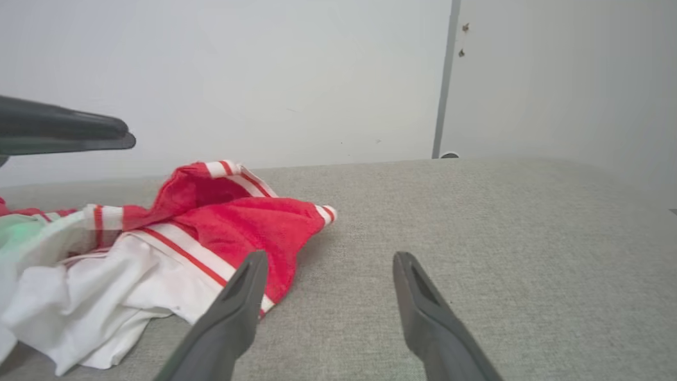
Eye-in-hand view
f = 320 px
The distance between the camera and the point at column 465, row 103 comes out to 61 cm.
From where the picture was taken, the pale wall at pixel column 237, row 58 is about 52 cm away.
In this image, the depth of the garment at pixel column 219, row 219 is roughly 20 cm.
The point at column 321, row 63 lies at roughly 53 cm from the camera.
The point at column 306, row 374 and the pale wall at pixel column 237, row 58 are 50 cm apart.
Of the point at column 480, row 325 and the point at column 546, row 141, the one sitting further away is the point at column 546, row 141.
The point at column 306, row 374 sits 15 cm from the camera.
